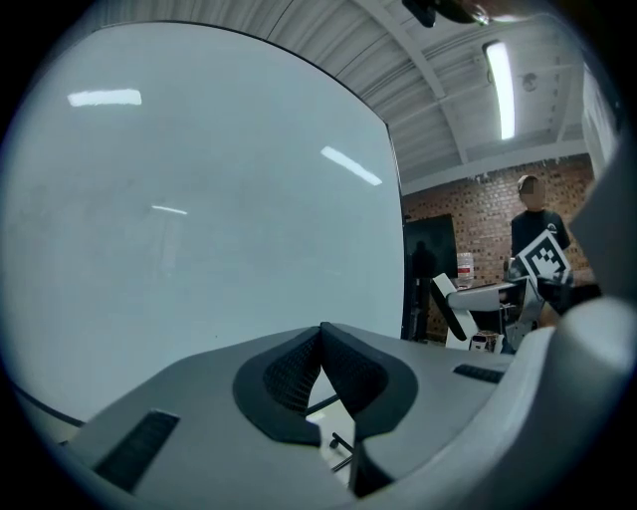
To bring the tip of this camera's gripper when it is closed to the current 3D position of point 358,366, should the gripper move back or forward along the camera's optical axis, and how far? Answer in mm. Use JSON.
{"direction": "back", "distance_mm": 45}

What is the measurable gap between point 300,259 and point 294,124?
9.26 inches

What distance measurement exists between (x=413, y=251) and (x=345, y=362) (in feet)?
5.865

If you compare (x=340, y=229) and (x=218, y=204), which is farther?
(x=340, y=229)

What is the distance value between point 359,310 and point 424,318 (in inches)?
80.58

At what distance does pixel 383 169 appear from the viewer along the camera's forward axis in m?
0.366

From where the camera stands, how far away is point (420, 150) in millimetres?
1621

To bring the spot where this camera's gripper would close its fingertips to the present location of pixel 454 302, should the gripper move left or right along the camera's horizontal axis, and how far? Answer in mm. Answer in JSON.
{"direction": "right", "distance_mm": 181}

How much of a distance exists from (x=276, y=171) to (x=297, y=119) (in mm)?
133

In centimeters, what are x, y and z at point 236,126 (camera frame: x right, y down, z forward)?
(-11.8, -18.4, 15.7)

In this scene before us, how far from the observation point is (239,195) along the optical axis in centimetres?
16.2

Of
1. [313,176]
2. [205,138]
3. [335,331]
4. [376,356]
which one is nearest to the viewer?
[376,356]

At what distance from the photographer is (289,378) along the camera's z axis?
0.066m

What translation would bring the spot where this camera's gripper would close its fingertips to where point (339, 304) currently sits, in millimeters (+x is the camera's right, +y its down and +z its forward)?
(27, 31, 142)

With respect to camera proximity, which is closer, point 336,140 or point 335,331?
point 335,331

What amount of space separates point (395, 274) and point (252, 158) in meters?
0.388

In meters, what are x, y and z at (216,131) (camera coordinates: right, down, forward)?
(-0.139, -0.166, 0.143)

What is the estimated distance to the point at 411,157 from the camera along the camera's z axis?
180.4cm

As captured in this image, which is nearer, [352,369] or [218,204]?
[352,369]

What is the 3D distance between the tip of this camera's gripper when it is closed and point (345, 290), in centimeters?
15.7

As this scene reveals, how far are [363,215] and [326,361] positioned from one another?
0.276 m

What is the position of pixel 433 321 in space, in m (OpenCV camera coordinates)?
(1.548, 0.895, 1.664)

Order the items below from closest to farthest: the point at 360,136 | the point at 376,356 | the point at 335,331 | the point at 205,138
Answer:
1. the point at 376,356
2. the point at 335,331
3. the point at 205,138
4. the point at 360,136

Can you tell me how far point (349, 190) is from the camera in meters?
0.281

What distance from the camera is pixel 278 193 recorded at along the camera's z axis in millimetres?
192

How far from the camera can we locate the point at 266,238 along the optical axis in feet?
0.600

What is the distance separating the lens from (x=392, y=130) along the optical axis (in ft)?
4.626
